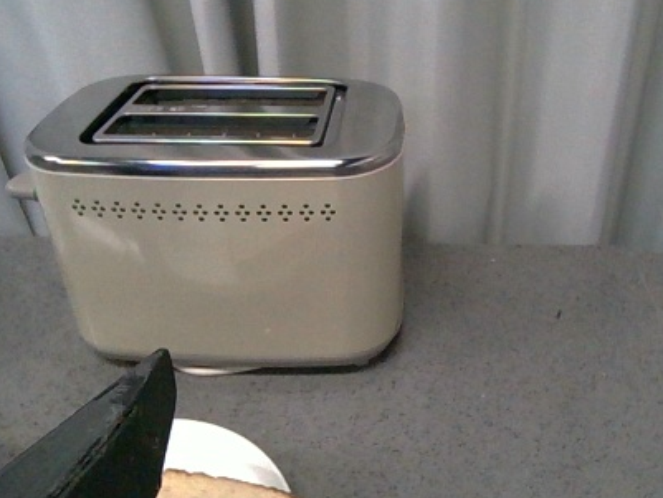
Tell me how far it is between pixel (237, 23) and pixel (291, 65). Use centimeters. Tell me briefly.
Close to 6.1 centimetres.

Distance, pixel (313, 275) to pixel (513, 217)? Use centimeters. Tell me briefly.
About 31.2 centimetres.

Give the 3D distance separating pixel (265, 447) and pixel (288, 10). Use centimeters. Tell me briefly.
I'd say 35.9 centimetres.

What depth would a depth sensor at the camera report for pixel (237, 23)? Use centimeters. Tell me briefly.
It's roughly 58.9 centimetres from the lens.

camera to pixel (252, 330) distance pls
Use centimeters. Tell me briefly.
I'd estimate 47.3 centimetres.

Which of pixel (291, 65) or pixel (313, 275) is the shorter distance from the camera? Tell me briefly.
Pixel (313, 275).

